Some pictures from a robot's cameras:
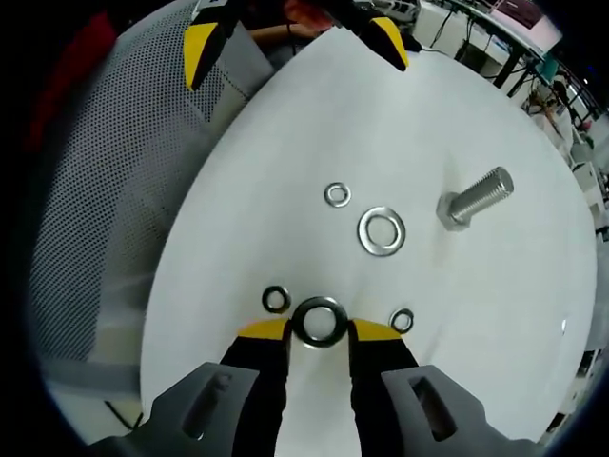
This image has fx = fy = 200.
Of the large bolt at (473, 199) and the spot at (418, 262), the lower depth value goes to the large bolt at (473, 199).
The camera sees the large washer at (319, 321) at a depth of 12.4 centimetres.
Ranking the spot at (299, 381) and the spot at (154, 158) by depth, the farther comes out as the spot at (154, 158).
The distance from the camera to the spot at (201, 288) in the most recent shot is 13.1 centimetres.
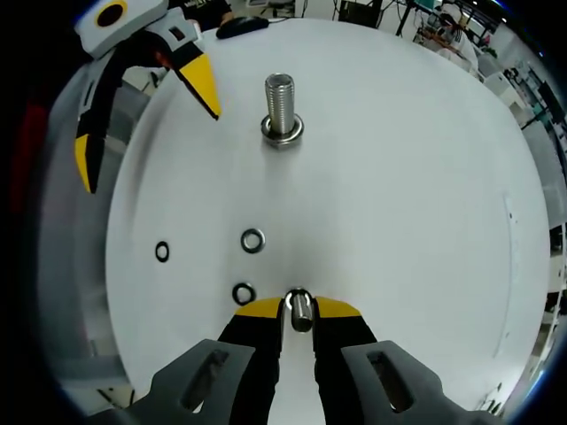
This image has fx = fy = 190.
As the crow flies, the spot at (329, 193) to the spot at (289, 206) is 3.4 centimetres.
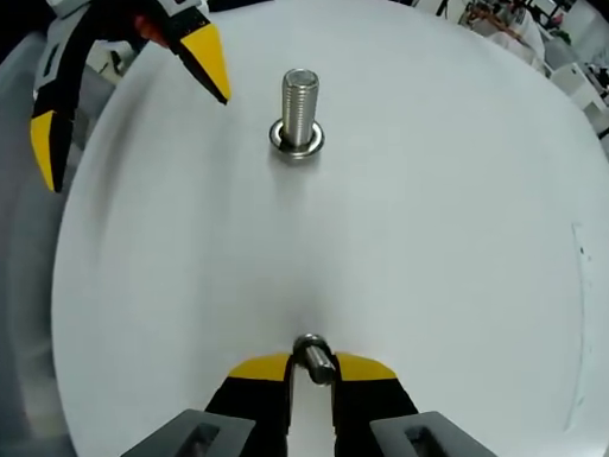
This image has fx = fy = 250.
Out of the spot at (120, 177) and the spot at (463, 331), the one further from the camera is the spot at (120, 177).
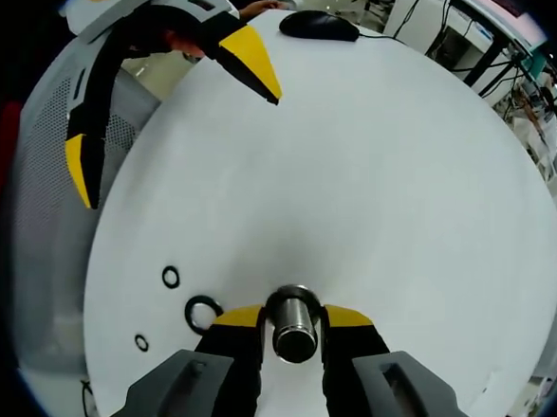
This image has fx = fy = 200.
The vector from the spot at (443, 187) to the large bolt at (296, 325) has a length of 18.1 centimetres.
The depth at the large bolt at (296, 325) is 7.4 centimetres.
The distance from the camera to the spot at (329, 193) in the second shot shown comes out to 15.0 centimetres.
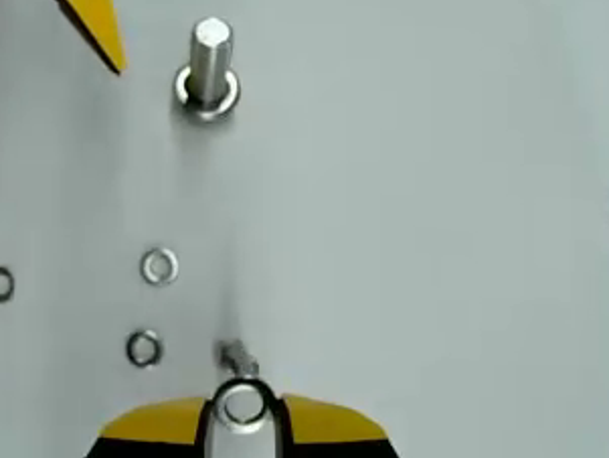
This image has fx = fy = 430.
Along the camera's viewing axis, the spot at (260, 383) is 12.7 centimetres out.
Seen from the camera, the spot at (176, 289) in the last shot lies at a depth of 20.8 centimetres.
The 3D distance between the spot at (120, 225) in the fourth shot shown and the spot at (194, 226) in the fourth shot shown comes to 9.0 centimetres.
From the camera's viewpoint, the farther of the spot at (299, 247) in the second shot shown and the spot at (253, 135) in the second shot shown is the spot at (253, 135) in the second shot shown.
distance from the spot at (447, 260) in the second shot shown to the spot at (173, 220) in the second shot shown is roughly 26.4 centimetres
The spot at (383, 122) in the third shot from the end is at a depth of 19.3 centimetres.
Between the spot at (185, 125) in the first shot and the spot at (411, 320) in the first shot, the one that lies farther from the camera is the spot at (185, 125) in the first shot.
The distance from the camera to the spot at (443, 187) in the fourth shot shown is 14.5 centimetres.
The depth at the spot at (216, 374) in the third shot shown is 12.7 centimetres.
